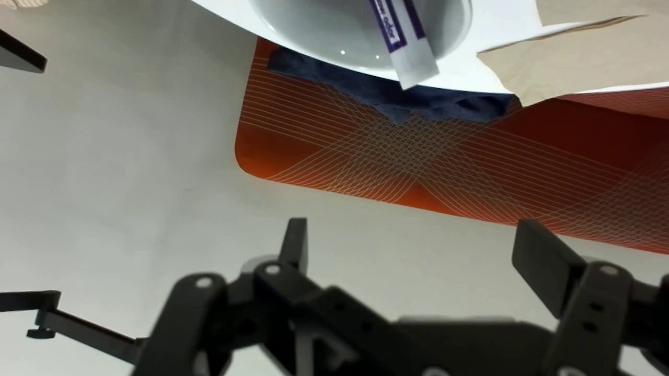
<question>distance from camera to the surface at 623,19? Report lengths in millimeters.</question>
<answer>~268 mm</answer>
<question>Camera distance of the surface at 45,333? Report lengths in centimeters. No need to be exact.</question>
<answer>~63 cm</answer>
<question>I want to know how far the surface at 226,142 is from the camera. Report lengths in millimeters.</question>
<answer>~1119 mm</answer>
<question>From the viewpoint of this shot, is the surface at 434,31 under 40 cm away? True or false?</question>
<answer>true</answer>
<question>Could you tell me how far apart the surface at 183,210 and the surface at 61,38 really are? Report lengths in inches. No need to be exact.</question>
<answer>~23 in</answer>
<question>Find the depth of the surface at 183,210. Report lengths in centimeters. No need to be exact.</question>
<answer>~113 cm</answer>
